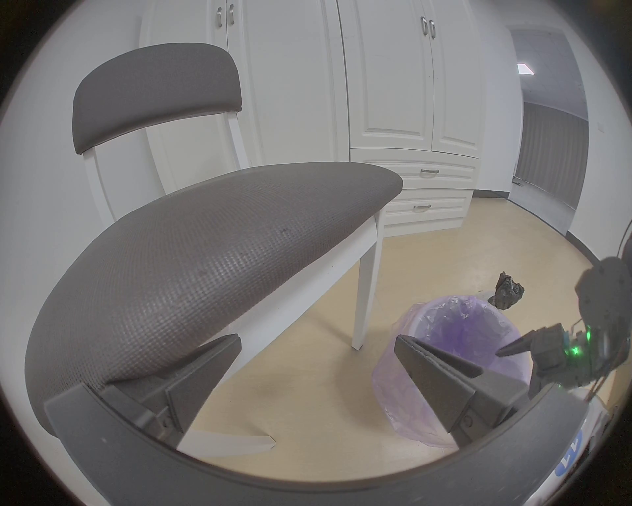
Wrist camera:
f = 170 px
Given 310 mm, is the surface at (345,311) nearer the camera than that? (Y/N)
N
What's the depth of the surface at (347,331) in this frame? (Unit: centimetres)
about 47.6 cm
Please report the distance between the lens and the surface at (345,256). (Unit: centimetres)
about 17.4 cm
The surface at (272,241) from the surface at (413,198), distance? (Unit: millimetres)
about 868 mm
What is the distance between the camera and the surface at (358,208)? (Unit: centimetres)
about 12.4 cm
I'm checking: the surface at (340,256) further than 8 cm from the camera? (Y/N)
Y
